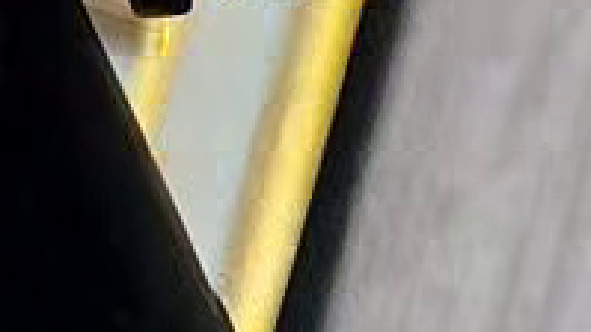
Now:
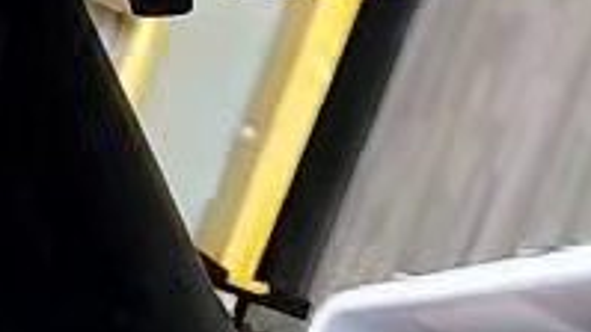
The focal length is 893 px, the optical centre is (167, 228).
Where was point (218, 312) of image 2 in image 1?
on the gripper
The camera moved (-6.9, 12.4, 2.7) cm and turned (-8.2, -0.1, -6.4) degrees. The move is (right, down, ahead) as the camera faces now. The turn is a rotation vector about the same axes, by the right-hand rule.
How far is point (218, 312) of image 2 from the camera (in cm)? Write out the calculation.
In image 1: it moves with the camera, so can't triangulate
Depth ≈ 7.3 cm
